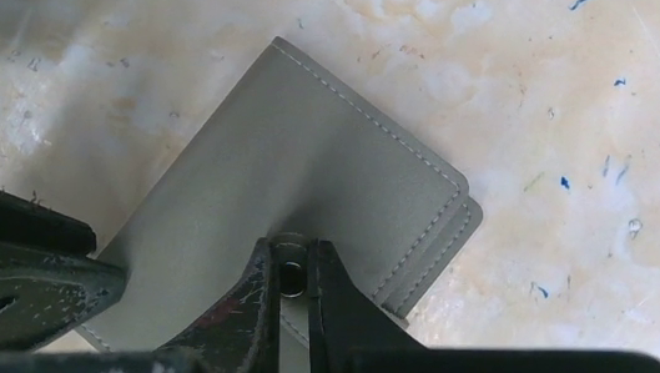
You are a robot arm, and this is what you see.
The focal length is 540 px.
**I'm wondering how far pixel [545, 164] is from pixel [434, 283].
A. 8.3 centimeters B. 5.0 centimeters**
B. 5.0 centimeters

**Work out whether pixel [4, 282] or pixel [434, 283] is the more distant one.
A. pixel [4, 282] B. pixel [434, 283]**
B. pixel [434, 283]

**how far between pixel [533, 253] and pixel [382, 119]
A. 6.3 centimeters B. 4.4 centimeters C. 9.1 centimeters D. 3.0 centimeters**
A. 6.3 centimeters

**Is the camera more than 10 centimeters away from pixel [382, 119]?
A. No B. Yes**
B. Yes

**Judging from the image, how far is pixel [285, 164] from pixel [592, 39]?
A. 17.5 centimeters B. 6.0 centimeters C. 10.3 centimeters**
C. 10.3 centimeters

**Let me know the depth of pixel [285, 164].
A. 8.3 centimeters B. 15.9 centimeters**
B. 15.9 centimeters

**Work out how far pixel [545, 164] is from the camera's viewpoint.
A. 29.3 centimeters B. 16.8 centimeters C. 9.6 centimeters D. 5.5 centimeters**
B. 16.8 centimeters

